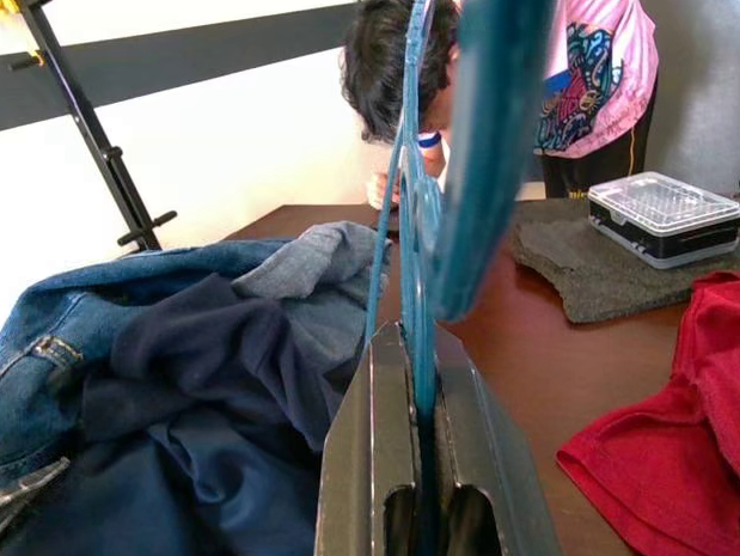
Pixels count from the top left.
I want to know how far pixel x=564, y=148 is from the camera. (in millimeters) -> 1015 mm
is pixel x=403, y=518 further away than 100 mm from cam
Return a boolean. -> False
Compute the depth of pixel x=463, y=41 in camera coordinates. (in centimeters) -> 6 cm
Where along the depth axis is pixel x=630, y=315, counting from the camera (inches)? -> 17 in
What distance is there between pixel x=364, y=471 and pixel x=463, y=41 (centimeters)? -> 6 cm
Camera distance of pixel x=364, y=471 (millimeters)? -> 67 mm
